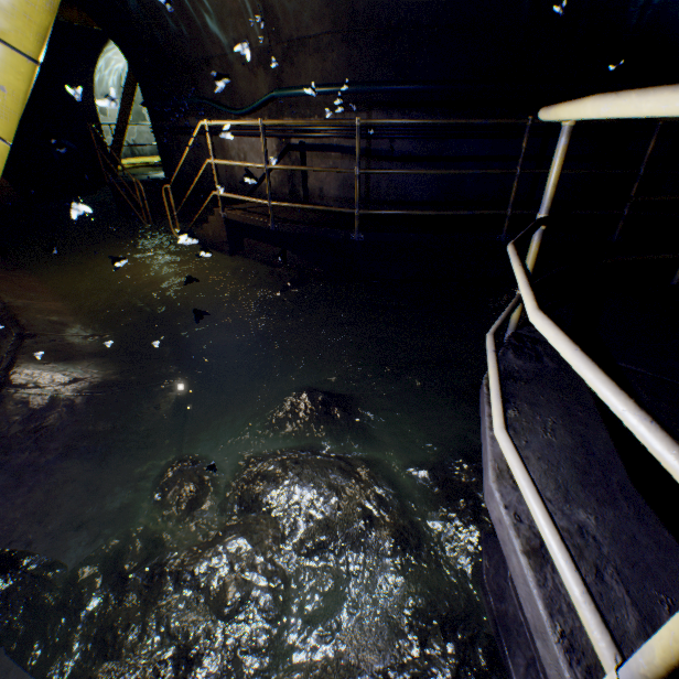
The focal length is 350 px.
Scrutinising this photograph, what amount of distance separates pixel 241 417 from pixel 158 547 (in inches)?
48.5

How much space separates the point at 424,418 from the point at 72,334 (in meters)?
3.67

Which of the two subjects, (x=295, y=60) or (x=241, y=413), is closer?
(x=241, y=413)

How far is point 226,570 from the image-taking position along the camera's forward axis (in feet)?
5.81

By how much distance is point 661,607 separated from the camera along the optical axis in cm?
100

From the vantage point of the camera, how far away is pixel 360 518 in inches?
77.3

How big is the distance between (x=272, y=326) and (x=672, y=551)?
3.93 metres

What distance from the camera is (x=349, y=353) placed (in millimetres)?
3918

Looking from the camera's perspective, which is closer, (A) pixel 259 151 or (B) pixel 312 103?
(B) pixel 312 103

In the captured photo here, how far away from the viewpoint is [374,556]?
186 centimetres

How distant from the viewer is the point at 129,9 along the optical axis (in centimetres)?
668

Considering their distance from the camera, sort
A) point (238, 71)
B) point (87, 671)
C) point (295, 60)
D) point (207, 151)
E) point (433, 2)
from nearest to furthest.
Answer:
point (87, 671) < point (433, 2) < point (295, 60) < point (238, 71) < point (207, 151)

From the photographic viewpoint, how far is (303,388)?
122 inches

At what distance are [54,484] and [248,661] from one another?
1701 millimetres

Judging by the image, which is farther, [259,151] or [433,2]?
[259,151]

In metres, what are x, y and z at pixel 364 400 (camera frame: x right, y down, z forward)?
(0.21, 0.51, 2.96)

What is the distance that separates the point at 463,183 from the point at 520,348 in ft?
13.5

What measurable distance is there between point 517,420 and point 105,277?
260 inches

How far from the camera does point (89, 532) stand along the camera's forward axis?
2.08 meters

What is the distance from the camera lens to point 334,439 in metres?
2.63

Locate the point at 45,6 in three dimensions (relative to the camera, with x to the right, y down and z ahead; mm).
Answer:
(-1483, -1684, 1784)

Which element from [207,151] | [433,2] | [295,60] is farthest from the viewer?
[207,151]

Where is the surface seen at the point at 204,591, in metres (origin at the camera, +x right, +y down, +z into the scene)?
(-0.65, 1.22, 1.72)
